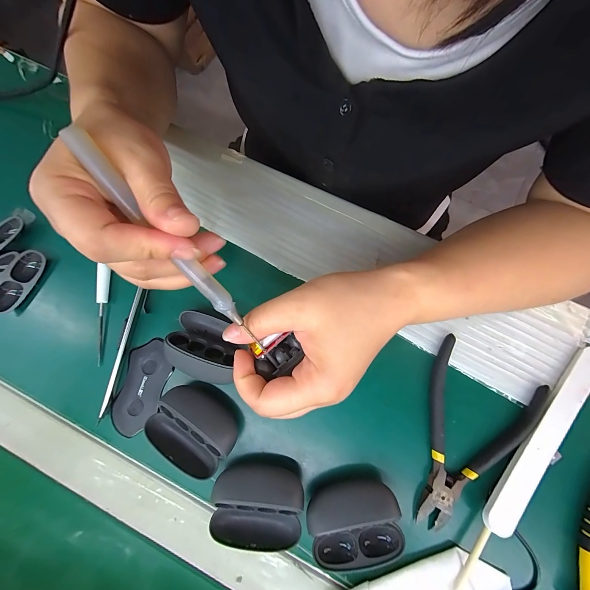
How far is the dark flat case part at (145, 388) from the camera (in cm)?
23.6
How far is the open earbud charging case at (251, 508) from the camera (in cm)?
20.9
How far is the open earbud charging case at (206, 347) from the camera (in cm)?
22.8
